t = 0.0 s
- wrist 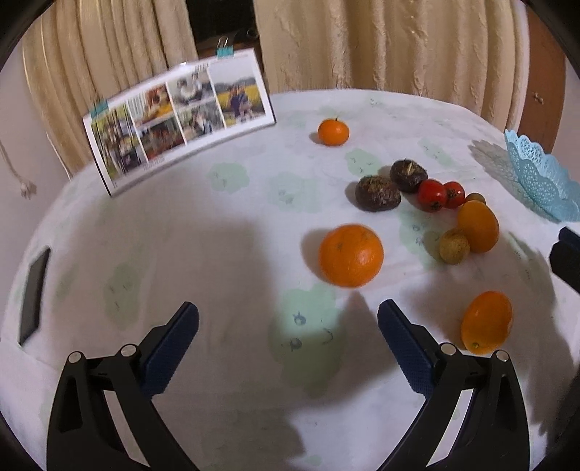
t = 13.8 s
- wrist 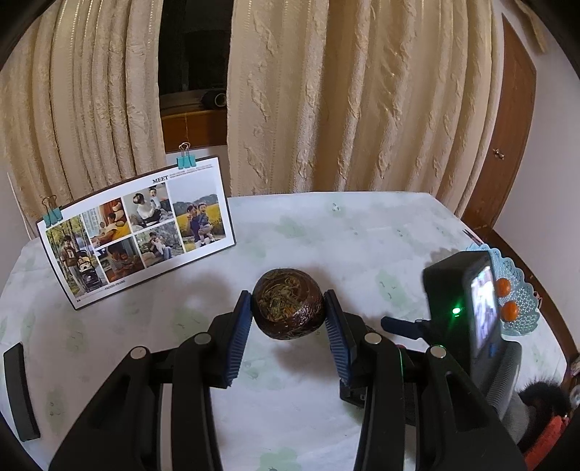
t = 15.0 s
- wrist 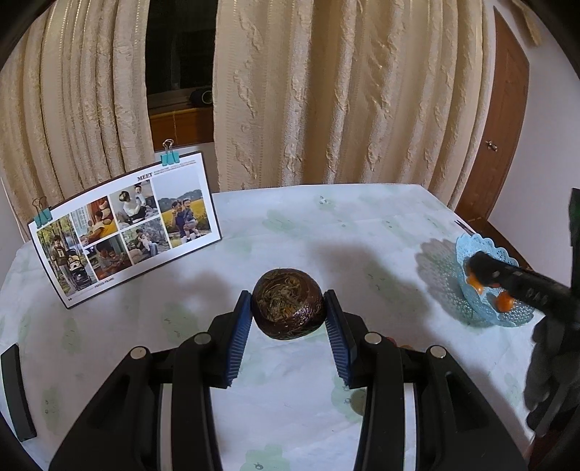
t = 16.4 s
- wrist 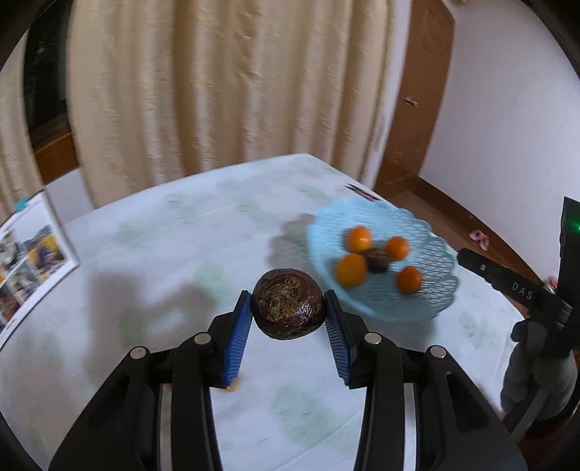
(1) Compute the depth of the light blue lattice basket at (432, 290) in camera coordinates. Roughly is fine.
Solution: 25 cm.
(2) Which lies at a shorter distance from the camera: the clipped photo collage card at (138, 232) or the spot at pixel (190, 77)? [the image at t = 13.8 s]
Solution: The clipped photo collage card at (138, 232).
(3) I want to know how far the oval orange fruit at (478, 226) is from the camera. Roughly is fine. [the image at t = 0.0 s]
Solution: 12 cm.
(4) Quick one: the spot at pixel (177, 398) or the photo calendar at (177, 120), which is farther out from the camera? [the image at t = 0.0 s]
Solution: The photo calendar at (177, 120).
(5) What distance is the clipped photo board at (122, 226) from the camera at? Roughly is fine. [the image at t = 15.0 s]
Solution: 24 cm.
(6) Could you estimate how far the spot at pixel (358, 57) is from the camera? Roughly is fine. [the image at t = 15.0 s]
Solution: 50 cm.
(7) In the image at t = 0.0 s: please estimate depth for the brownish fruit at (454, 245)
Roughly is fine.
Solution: 12 cm.
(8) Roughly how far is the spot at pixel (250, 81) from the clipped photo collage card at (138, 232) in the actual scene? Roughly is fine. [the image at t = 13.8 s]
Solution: 47 cm.
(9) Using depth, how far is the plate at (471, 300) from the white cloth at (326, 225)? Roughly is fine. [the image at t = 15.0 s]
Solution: 28 cm.
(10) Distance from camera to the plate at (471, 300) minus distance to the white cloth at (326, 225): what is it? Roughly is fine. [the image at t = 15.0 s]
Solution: -16 cm.
